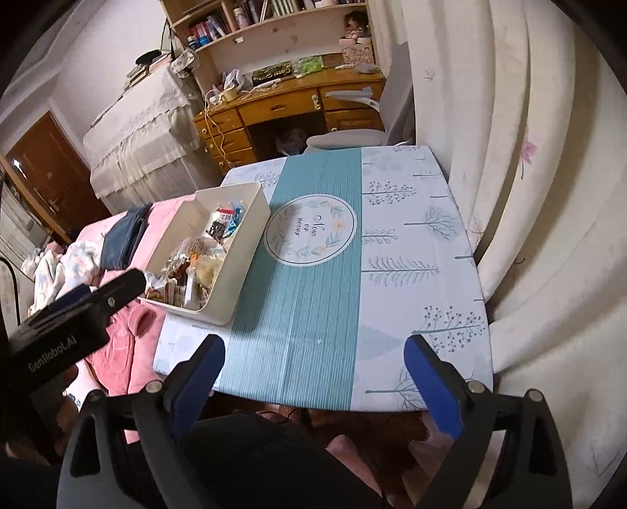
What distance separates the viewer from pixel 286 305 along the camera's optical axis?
16.93 inches

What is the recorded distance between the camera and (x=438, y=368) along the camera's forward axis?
0.284 feet

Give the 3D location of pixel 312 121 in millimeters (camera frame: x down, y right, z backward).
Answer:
(-1134, -13, -1583)

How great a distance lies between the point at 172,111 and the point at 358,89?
1.208 metres

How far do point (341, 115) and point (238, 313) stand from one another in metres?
1.197

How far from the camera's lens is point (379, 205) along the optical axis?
1.663 feet

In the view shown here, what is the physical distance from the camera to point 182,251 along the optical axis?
0.489 m

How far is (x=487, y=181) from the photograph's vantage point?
0.281 m

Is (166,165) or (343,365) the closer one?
(343,365)

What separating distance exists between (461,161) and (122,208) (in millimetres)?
2664

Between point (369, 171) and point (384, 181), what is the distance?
0.057m

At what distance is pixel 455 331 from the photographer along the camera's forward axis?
0.335 metres

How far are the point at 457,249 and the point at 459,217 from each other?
0.090 meters

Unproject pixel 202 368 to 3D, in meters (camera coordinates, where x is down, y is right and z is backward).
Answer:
(0.044, -0.050, -0.093)

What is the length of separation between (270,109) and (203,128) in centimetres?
48.0

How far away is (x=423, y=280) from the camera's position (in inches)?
15.52

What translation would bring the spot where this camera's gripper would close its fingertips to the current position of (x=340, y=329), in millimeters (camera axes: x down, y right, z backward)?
(62, 41, -256)

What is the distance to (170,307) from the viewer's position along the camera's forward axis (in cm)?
38.6

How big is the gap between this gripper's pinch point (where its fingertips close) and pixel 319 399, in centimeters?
26.0

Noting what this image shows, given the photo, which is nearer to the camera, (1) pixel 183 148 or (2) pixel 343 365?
(2) pixel 343 365

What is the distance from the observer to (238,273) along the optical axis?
1.462 ft

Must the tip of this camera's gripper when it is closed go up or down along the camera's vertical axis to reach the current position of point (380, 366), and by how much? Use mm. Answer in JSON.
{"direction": "down", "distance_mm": 112}

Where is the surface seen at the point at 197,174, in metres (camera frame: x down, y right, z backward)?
(-0.682, -0.839, -1.476)

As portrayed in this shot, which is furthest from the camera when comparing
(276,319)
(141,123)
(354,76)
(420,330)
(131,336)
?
(141,123)

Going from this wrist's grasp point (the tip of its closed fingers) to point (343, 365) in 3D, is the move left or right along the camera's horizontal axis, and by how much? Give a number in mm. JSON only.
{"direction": "right", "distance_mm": 44}

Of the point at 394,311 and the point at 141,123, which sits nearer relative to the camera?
the point at 394,311

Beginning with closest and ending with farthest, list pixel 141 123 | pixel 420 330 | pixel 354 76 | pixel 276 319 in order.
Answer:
pixel 420 330, pixel 276 319, pixel 354 76, pixel 141 123
